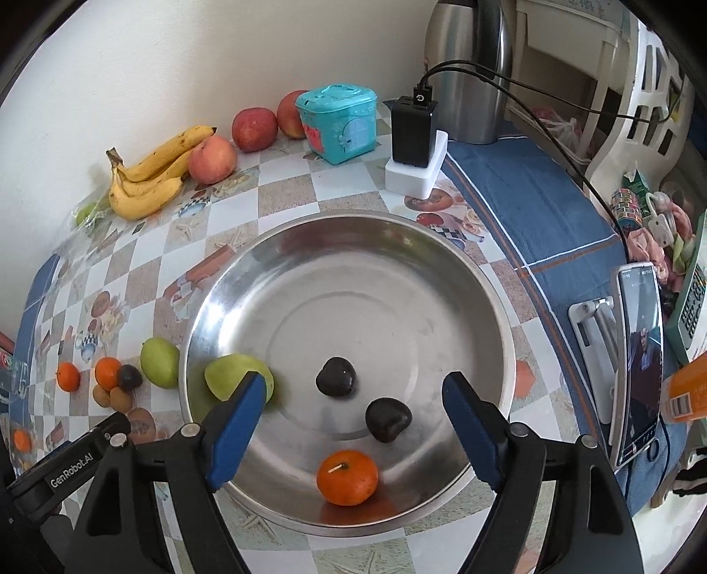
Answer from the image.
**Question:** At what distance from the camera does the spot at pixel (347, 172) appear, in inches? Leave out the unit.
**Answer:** 11.4

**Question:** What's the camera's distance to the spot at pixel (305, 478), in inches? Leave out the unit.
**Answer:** 6.0

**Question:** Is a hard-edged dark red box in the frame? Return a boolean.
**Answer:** False

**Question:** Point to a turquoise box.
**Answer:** (338, 124)

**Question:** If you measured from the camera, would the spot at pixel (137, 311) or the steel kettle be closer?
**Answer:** spot at pixel (137, 311)

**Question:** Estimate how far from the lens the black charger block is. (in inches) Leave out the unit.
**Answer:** 8.0

